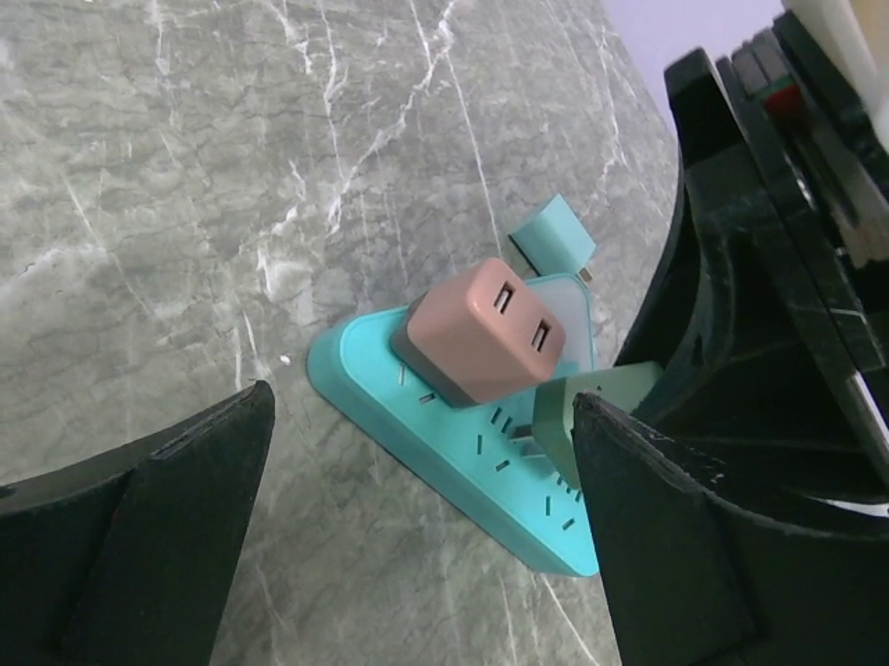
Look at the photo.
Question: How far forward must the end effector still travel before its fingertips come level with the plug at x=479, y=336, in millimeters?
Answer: approximately 24 mm

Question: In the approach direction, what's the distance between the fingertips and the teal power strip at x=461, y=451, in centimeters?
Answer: approximately 1.5 cm

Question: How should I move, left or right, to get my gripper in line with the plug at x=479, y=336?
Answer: right

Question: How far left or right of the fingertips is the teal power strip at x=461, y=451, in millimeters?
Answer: 13 mm to the right

